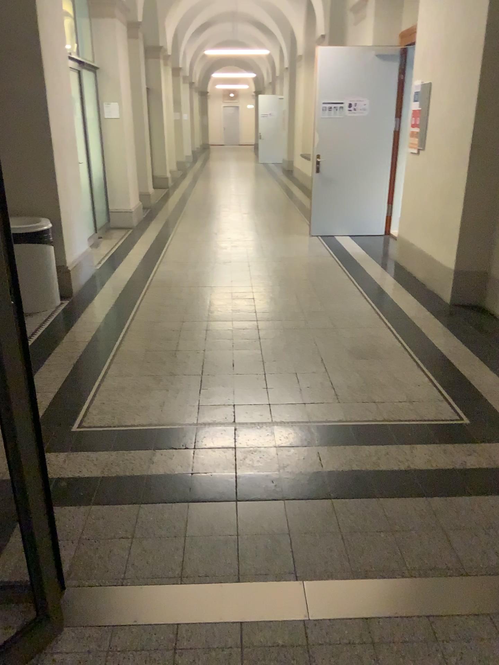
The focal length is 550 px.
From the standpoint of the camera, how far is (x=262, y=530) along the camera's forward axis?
2.14 m

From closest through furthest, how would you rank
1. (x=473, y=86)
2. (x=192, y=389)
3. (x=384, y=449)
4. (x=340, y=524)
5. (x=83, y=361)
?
(x=340, y=524) → (x=384, y=449) → (x=192, y=389) → (x=83, y=361) → (x=473, y=86)

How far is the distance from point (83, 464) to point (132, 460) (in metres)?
0.22

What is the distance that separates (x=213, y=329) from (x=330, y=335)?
0.88 m

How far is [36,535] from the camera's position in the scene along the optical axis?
1580mm

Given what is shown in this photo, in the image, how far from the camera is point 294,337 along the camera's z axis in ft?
13.3

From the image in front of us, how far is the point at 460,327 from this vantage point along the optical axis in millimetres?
4281

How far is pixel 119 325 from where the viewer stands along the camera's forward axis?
430cm

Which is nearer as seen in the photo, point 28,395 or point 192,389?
point 28,395

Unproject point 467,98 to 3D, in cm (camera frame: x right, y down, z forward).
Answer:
(174, -180, 438)

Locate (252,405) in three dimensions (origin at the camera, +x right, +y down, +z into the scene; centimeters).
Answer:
(2, 45, 310)

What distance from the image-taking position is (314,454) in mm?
2635

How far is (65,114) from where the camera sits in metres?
4.74

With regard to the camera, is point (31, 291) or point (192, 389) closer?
point (31, 291)

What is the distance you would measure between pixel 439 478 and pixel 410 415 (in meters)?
0.56

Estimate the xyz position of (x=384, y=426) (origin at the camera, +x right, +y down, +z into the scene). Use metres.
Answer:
(0.71, 0.53, 2.88)

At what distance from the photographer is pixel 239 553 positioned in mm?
2023

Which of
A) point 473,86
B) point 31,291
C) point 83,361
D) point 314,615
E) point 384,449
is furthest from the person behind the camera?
point 473,86

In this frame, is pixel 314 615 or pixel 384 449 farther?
pixel 384 449

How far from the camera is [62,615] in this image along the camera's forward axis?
5.81 ft

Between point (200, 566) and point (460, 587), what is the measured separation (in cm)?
90

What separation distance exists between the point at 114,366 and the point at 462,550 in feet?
7.66

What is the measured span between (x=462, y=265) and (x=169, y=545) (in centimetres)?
356
